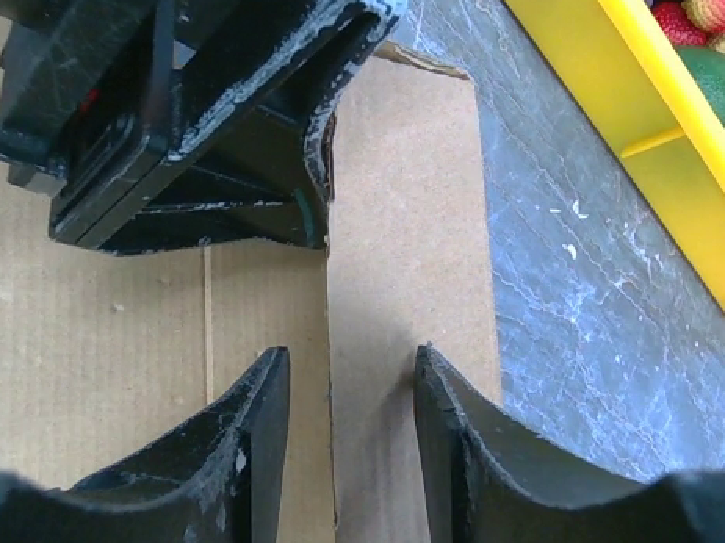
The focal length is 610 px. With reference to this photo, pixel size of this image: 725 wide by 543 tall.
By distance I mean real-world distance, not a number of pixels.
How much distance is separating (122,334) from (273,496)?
0.103 meters

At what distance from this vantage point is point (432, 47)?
0.294 metres

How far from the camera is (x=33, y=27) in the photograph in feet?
0.376

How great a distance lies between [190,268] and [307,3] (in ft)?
0.453

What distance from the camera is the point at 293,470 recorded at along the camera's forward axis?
222 millimetres

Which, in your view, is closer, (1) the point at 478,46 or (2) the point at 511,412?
(2) the point at 511,412

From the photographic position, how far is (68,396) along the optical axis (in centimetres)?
18.8

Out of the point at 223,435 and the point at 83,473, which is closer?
the point at 223,435

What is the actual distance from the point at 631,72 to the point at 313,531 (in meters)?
0.258

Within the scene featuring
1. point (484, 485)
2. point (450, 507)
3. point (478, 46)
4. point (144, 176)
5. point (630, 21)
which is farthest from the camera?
point (478, 46)

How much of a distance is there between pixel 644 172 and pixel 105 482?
1.116 ft

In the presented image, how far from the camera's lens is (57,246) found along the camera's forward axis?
0.194m

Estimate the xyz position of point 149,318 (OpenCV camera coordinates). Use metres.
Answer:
(-0.072, 0.016, 0.205)

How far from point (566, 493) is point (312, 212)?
0.374 feet

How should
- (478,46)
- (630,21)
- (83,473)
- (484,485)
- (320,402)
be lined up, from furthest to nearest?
(478,46) → (630,21) → (320,402) → (83,473) → (484,485)

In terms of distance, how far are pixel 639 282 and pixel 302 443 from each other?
226 mm

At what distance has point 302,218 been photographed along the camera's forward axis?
0.172m

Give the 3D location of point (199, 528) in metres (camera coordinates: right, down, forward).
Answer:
(-0.018, 0.028, 0.065)

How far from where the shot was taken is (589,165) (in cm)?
34.2

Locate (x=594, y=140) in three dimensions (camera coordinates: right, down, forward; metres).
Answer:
(0.131, -0.074, 0.347)

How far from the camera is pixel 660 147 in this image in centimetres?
32.5

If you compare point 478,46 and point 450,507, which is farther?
point 478,46

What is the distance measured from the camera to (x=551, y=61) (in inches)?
13.03
